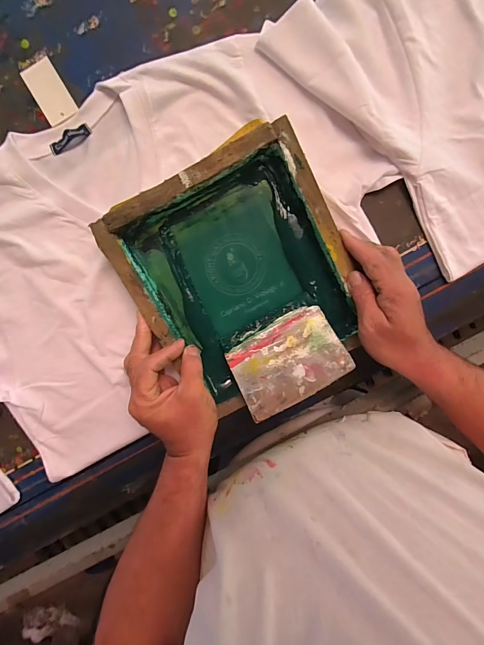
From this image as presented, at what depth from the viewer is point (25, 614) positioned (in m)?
1.49

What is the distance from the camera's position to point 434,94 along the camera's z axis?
1.219 feet

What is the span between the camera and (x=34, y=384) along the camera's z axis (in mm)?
423

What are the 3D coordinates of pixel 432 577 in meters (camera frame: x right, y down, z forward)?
(0.116, 0.156, 0.198)

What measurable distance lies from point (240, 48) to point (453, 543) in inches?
19.60

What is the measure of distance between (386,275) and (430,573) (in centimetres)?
24.5

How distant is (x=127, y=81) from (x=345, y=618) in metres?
0.52

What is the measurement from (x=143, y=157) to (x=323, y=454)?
15.40 inches

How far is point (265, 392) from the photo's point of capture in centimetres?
36.4

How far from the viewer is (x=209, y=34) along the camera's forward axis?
373 millimetres

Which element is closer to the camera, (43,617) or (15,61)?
(15,61)

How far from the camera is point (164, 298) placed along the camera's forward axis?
1.321ft

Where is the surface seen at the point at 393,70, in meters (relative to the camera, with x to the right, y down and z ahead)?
(0.171, -0.284, 0.364)

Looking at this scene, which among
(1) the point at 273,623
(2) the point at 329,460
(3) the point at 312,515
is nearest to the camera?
(1) the point at 273,623

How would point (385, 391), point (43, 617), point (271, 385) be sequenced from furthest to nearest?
point (43, 617)
point (385, 391)
point (271, 385)

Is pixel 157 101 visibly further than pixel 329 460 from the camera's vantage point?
Yes

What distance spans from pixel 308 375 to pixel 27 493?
42.4 cm

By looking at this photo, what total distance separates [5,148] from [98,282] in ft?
0.60

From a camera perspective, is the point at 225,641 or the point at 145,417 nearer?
the point at 225,641

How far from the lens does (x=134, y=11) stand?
373 mm

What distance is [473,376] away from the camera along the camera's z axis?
33.1cm

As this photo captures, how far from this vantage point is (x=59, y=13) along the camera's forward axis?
0.37 meters

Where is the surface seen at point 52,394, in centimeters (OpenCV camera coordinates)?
(-25.0, 9.5, 42.6)
